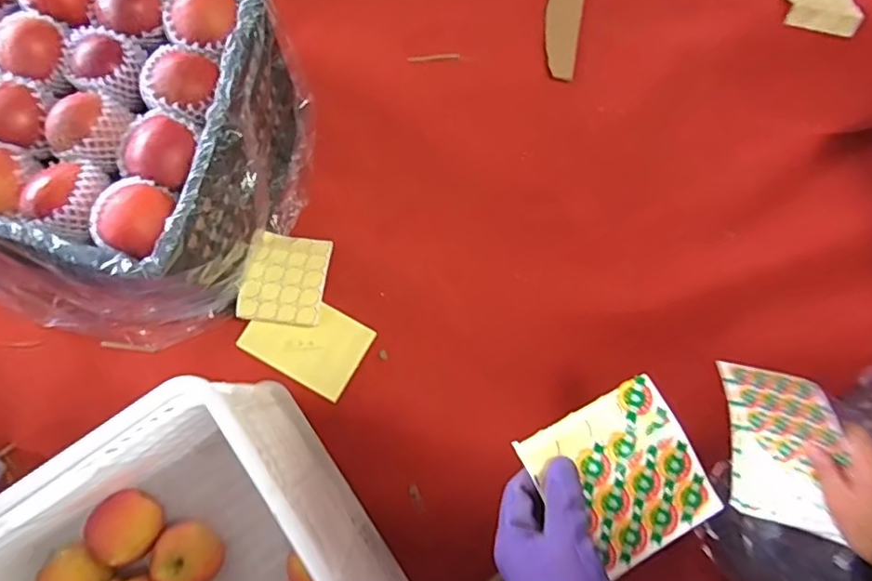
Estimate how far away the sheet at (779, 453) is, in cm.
59.4
